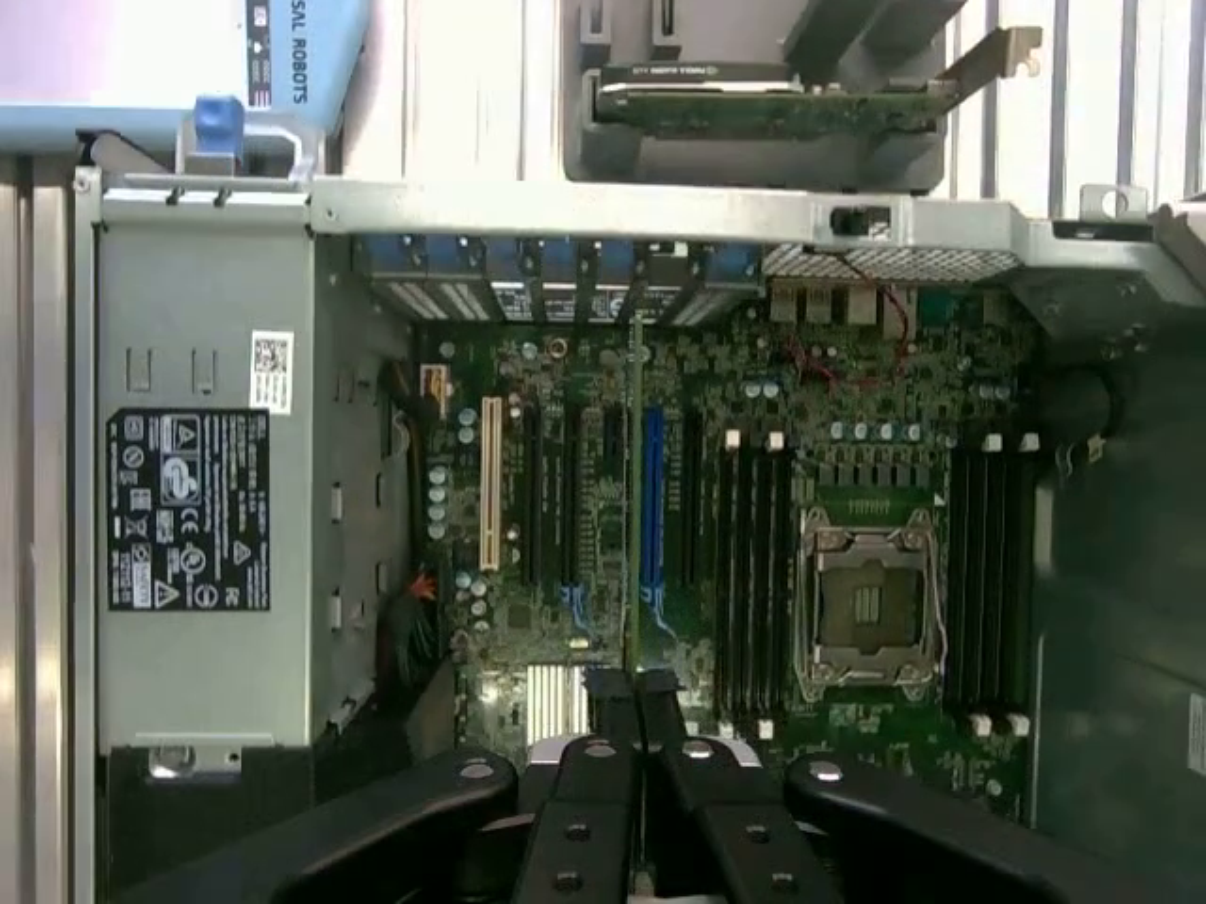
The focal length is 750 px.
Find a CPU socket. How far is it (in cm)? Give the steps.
Pixel: (869, 613)
Edge pixels: (867, 528), (867, 684)
Apparent span = 684 - 528 = 156 px
Physical span ~ 8.2 cm
Depth = focal length * physical span / apparent span = 750 * 8.2 / 156 = 39.4 cm
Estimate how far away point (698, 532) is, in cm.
38.4
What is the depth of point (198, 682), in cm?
23.3
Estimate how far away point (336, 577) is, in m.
0.264
